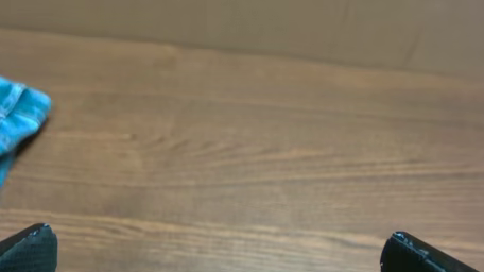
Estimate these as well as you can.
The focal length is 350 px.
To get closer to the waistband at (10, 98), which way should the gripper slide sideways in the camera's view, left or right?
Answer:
left
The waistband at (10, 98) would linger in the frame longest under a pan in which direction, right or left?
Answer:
left
